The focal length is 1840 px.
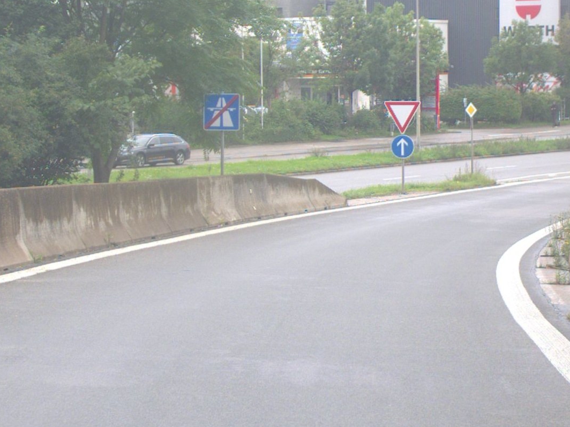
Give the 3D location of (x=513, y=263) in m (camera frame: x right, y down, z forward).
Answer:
(3.15, 0.69, 25.44)

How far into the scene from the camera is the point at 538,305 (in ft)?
61.7

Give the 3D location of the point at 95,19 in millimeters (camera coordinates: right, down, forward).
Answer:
(-3803, -3857, 36622)

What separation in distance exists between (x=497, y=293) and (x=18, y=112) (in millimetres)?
14481

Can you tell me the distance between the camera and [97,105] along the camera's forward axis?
3369 cm

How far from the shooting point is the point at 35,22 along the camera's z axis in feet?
119

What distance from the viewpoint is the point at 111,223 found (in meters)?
27.9

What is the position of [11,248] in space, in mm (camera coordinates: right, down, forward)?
(-3352, 420, 22443)

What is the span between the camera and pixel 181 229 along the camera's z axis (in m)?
32.3

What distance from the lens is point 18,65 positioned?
32828mm

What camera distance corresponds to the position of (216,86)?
41.8 metres

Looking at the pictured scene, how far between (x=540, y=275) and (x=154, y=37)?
64.5 feet

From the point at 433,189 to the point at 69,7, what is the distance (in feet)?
66.5

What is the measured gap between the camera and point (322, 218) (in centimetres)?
3783

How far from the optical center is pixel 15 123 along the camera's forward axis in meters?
31.8
